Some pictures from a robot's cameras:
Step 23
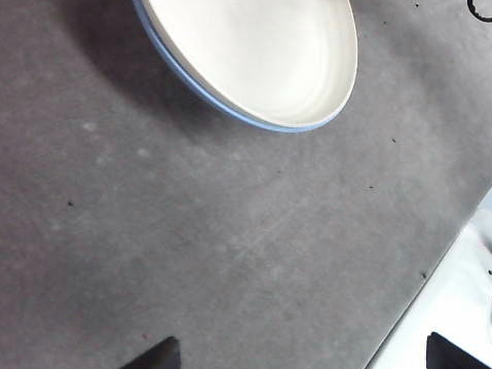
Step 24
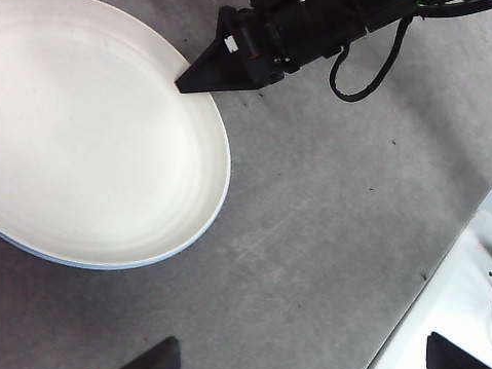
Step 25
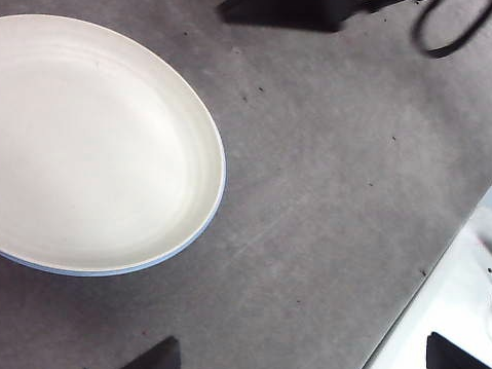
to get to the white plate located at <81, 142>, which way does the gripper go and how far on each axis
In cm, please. 15.9 centimeters to the left / 1.7 centimeters up / 22.9 centimeters forward
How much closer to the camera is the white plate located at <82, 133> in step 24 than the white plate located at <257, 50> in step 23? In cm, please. 6.6 centimeters
